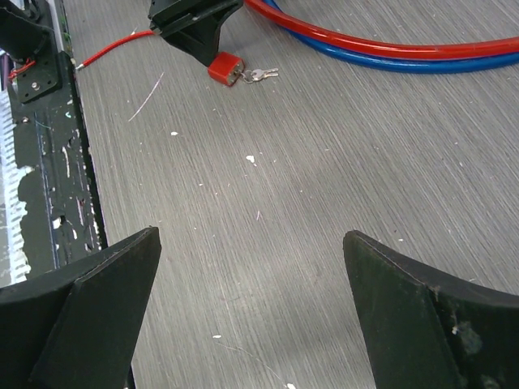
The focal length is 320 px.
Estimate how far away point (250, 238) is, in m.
0.324
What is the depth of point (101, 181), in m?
0.394
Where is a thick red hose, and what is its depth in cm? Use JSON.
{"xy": [503, 46], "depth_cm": 29.2}
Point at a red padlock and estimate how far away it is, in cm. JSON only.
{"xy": [225, 69], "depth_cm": 37.0}
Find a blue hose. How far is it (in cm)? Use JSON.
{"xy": [370, 61], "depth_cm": 33.7}
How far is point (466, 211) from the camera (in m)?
0.280
